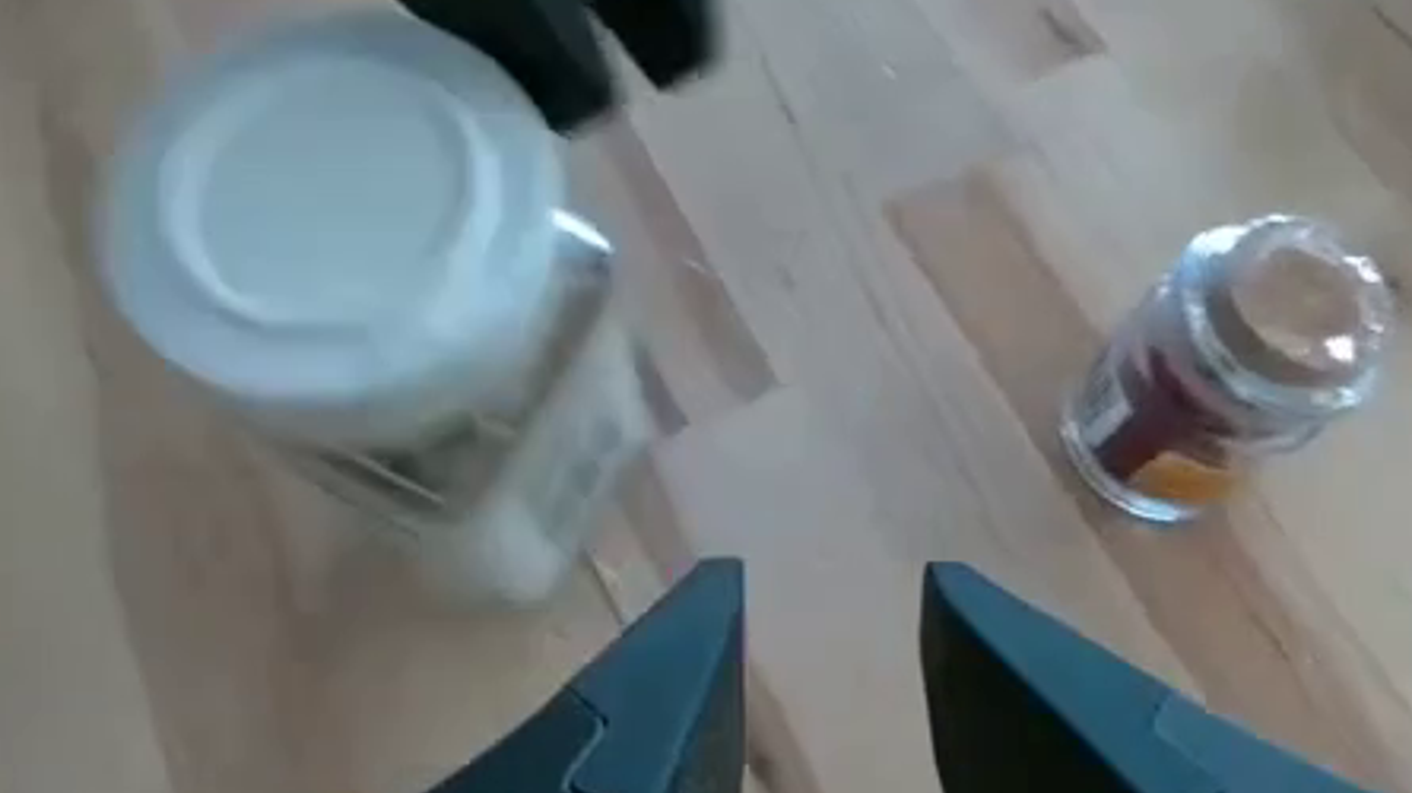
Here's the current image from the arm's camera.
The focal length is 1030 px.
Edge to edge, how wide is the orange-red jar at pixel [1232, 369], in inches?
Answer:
1.5 in, roughly.
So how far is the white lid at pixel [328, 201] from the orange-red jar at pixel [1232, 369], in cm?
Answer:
Estimated: 14.6 cm.
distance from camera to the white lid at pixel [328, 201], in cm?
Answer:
9.8 cm from the camera.
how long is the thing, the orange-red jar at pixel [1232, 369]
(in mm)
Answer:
About 67 mm.
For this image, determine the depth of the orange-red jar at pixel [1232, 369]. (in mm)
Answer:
Its depth is about 176 mm.
